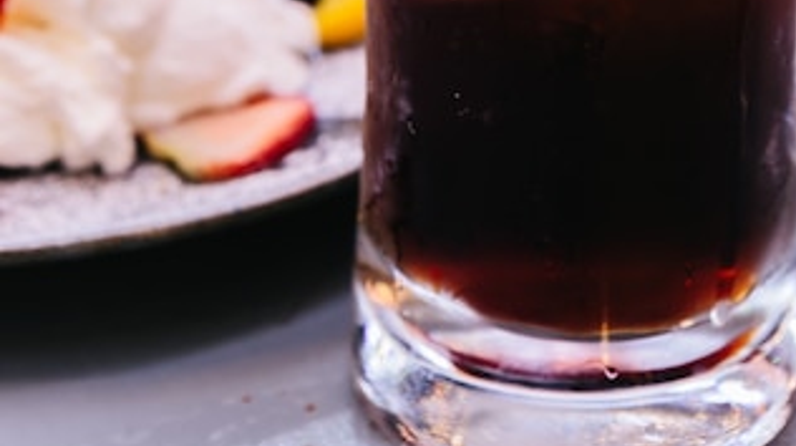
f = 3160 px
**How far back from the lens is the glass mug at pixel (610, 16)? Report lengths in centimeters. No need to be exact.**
approximately 54 cm

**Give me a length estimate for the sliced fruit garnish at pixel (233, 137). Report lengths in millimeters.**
approximately 33 mm

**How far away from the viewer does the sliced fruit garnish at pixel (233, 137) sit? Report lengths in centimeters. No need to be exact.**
approximately 62 cm

